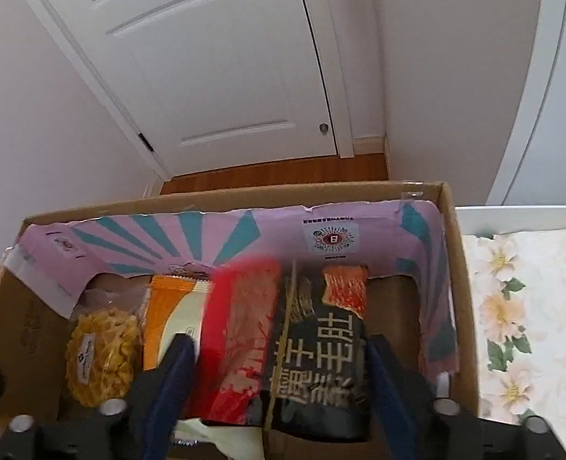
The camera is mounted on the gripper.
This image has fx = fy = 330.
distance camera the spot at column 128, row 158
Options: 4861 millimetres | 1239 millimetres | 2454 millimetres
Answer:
1239 millimetres
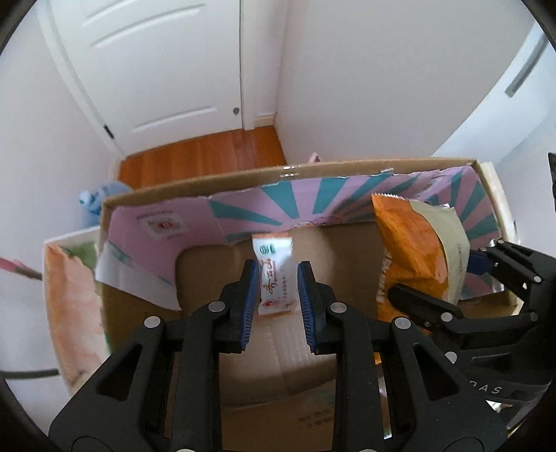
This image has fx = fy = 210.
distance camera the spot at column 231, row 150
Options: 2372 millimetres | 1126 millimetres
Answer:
1126 millimetres
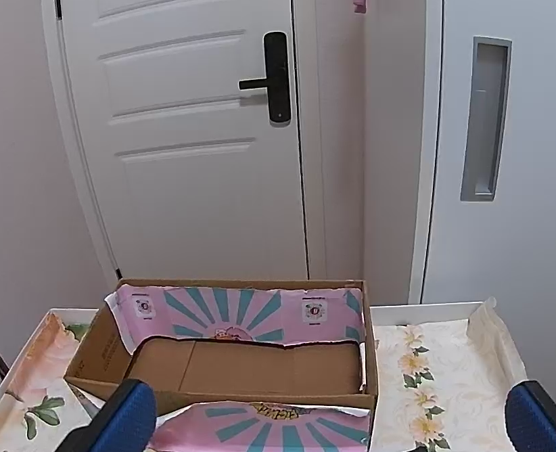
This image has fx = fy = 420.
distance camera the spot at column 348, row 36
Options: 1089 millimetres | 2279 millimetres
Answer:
1089 millimetres
